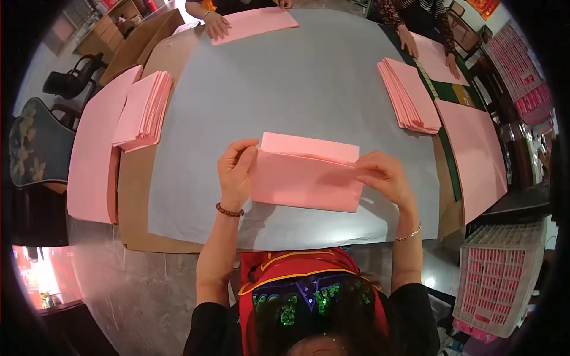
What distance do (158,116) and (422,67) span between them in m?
1.088

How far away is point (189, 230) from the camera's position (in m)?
0.433

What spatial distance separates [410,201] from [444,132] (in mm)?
534

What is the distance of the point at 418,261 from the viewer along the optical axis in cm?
27.1

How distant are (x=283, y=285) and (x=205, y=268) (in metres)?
0.154

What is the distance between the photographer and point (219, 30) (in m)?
0.520

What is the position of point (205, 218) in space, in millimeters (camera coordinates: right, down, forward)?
(-214, 102, 448)

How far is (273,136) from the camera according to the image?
18.29 inches

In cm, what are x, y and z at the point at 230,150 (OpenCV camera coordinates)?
(-8.9, -4.8, 28.5)

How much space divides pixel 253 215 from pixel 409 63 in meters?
0.910

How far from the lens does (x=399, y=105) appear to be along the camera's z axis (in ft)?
1.474

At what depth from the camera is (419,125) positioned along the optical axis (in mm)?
424

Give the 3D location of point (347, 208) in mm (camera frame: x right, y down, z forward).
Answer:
(149, 68, 418)

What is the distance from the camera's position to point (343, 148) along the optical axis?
1.399 feet

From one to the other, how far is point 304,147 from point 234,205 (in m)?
0.216

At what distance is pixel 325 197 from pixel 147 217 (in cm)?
51.7

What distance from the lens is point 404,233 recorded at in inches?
11.45

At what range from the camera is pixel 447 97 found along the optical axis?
0.520 m
